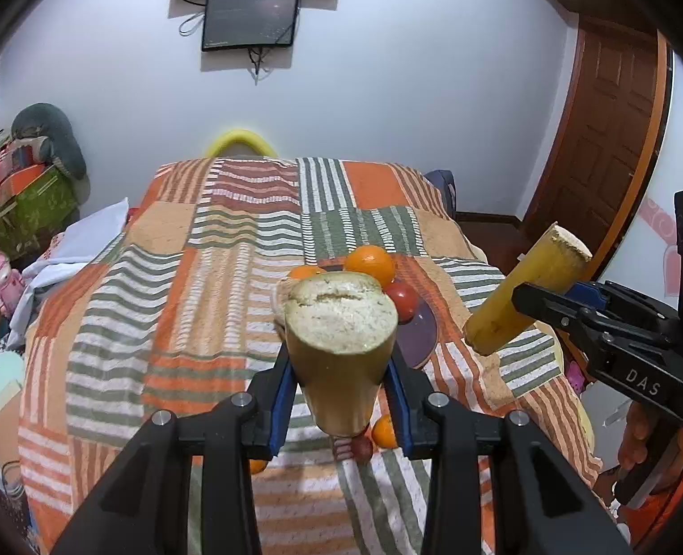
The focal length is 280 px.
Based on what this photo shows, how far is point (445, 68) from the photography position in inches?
42.12

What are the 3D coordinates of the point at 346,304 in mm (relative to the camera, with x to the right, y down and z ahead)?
(1, 8, 82)

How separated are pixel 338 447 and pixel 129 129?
1.484 meters

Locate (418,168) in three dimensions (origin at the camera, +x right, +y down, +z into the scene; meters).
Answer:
(0.452, -0.642, 1.486)

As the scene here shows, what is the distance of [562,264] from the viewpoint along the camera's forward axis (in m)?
0.116

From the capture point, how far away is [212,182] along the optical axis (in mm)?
469

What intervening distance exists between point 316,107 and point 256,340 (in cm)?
121.1

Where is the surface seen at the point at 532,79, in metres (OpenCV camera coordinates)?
(1.272, -1.322, 1.133)

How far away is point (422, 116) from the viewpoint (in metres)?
1.256

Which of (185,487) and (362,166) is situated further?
(362,166)

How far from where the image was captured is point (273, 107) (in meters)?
1.066

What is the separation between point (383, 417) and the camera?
0.222m

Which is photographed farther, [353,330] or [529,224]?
[529,224]

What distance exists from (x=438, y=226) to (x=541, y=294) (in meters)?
0.434

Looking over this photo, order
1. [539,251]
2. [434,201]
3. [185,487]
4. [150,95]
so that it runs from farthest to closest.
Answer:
[150,95] → [434,201] → [539,251] → [185,487]

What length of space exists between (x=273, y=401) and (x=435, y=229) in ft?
1.672

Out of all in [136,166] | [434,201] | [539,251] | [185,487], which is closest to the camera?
[185,487]

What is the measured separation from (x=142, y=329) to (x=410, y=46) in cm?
150.7

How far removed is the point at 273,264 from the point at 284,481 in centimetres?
28.3

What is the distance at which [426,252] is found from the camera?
473 millimetres

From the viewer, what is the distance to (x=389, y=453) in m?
0.211

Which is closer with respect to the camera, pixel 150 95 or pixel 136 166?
pixel 150 95

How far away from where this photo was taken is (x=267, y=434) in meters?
0.065
